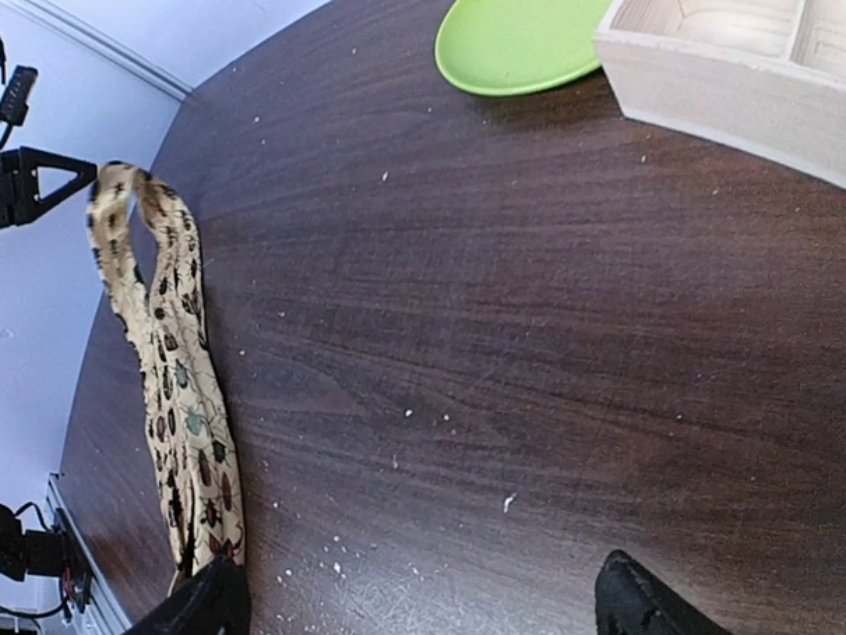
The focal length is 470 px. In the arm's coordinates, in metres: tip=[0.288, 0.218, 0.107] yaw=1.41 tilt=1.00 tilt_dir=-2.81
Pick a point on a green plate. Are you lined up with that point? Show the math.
Green plate: at (499, 48)
Spot straight below the gripper: (565, 554)
Offset right in the image ~ 0.012 m, ignoring height (the point only appears left of the landing spot because of the viewpoint)
Offset up in the image ~ 0.277 m
Image right, in the arm's axes = (cos(yaw), sin(yaw)) = (cos(1.41), sin(1.41)) = (0.160, 0.987)
Image up, in the arm's axes = (-sin(yaw), cos(yaw)) = (-0.987, 0.160)
Move = offset right * image right + offset up * image up = 0.012 * (0.160, 0.987) + 0.277 * (-0.987, 0.160) = (-0.271, 0.056) m
Target = tip + move = (0.288, 0.218) + (-0.271, 0.056) = (0.017, 0.274) m
Distance to move = sqrt((-0.271)**2 + 0.056**2) = 0.277 m
Lined up (within 0.02 m)? 0.277 >= 0.02, so no
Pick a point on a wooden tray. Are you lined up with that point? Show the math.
Wooden tray: at (750, 76)
Spot straight below the gripper: (565, 554)
Offset right in the image ~ 0.115 m
Offset up in the image ~ 0.140 m
Image right, in the arm's axes = (cos(yaw), sin(yaw)) = (cos(1.41), sin(1.41)) = (0.160, 0.987)
Image up, in the arm's axes = (-sin(yaw), cos(yaw)) = (-0.987, 0.160)
Move = offset right * image right + offset up * image up = 0.115 * (0.160, 0.987) + 0.140 * (-0.987, 0.160) = (-0.120, 0.136) m
Target = tip + move = (0.288, 0.218) + (-0.120, 0.136) = (0.168, 0.354) m
Distance to move = sqrt((-0.120)**2 + 0.136**2) = 0.181 m
Lined up (within 0.02 m)? 0.181 >= 0.02, so no
